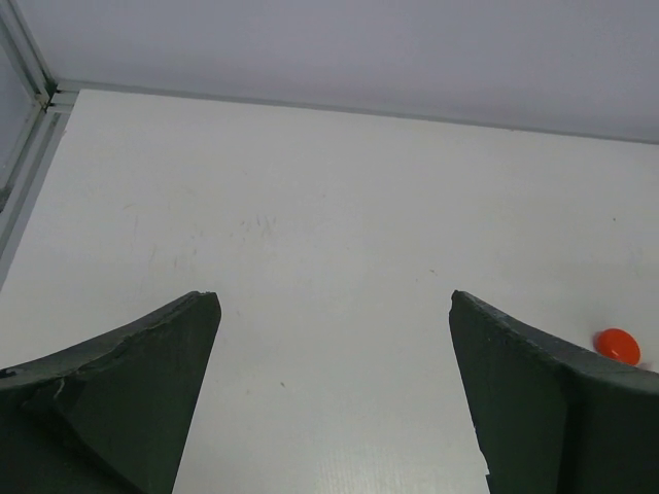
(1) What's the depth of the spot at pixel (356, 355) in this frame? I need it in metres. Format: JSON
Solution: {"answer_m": 0.443}
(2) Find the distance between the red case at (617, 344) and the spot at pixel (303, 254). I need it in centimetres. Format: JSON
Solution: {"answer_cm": 39.9}
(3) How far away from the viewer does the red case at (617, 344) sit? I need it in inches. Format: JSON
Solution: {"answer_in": 19.2}
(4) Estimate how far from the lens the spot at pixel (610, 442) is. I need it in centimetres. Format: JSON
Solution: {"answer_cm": 6.2}
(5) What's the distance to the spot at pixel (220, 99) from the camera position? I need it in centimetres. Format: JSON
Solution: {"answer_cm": 63.2}
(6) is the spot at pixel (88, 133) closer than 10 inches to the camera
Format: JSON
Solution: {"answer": false}
